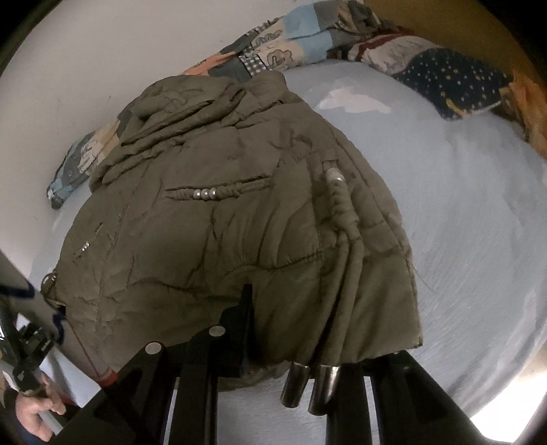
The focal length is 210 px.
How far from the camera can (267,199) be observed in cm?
15.6

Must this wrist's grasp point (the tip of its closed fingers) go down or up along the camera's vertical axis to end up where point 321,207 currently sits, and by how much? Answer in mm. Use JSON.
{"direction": "up", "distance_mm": 54}

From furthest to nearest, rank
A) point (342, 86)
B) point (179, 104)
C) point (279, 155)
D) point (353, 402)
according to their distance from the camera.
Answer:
1. point (342, 86)
2. point (179, 104)
3. point (279, 155)
4. point (353, 402)

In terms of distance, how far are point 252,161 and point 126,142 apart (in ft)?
1.062

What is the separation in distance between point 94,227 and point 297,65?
72.1 cm

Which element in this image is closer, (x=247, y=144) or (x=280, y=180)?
(x=280, y=180)

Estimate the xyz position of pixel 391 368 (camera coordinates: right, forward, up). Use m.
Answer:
(0.044, 0.056, -0.048)

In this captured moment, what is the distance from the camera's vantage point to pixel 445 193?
14.5cm

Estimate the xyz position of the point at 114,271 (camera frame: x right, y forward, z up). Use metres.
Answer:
(-0.159, 0.171, -0.037)

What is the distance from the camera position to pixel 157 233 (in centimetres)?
17.9

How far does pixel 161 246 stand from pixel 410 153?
0.276 metres

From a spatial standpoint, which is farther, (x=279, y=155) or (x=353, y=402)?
(x=279, y=155)

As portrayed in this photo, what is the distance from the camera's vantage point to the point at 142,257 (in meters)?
0.167

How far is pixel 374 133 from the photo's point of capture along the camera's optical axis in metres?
0.223

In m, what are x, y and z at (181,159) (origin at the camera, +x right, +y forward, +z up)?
(-0.124, 0.264, 0.108)

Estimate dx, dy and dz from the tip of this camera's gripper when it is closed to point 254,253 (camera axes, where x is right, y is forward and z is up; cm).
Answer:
(-1.1, 0.4, 2.5)

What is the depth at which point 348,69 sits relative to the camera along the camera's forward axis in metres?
0.441

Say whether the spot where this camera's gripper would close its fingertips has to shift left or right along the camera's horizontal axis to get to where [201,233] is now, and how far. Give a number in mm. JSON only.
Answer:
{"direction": "left", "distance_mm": 56}

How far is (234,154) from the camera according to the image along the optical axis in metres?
0.220

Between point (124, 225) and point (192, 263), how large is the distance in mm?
144

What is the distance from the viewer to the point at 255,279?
0.406ft

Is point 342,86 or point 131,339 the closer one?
point 131,339

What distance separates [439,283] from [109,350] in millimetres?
266

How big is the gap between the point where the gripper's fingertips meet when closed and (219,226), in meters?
0.067

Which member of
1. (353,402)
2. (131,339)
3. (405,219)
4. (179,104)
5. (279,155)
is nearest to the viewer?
(353,402)

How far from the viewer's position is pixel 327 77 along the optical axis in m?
0.414

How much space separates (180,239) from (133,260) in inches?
2.35
